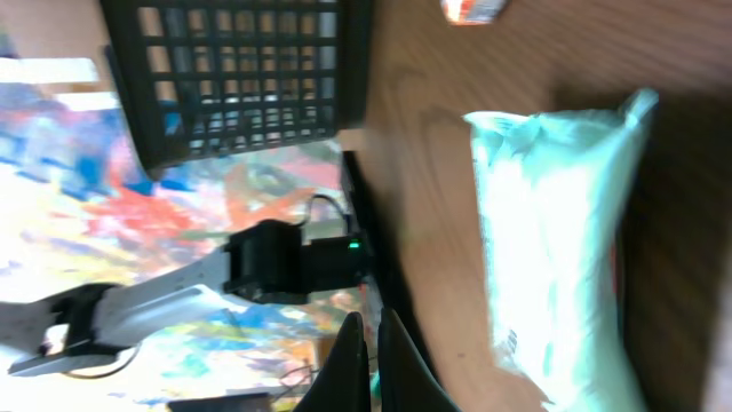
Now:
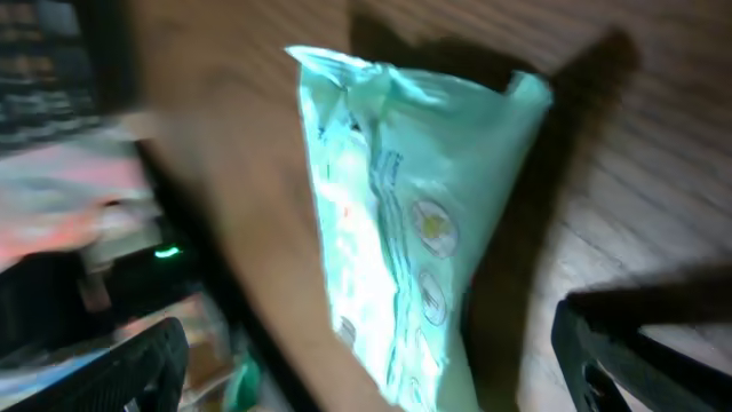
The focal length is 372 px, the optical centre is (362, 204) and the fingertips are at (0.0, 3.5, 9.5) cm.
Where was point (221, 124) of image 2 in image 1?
[426, 151]
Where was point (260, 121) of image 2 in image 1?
[463, 155]
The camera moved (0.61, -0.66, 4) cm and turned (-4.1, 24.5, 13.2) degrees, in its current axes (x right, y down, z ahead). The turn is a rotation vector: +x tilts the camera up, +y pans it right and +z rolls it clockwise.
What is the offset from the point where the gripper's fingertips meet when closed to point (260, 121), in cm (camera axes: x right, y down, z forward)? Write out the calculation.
Same point in image 1: (463, 155)
Lens distortion: small
Without the rotation = (463, 155) rotated by (4.1, -24.5, -13.2) degrees = (286, 125)
Disparity in x = 286 − 260 = 26 px
Pixels from centre = 286 − 362 = -76 px
Depth = (focal length × move right − pixels from centre × move ahead) / disparity = (372 × 0.61 − (-76) × 4) / 26 = (226.92 − (-304)) / 26 = 530.92 / 26 = 20.4 cm
Right of the camera = (x − centre x) × depth / focal length = (260 − 362) × 20.4 / 372 = -5.6 cm
Down from the camera = (y − centre y) × depth / focal length = (121 − 204) × 20.4 / 372 = -4.6 cm
From the fingertips = (right, down, depth) − fingertips = (-5.6, -4.6, 20.4) − (0.0, 3.5, 9.5) = (-5.6, -8.1, 10.9) cm
Between the fingers? no
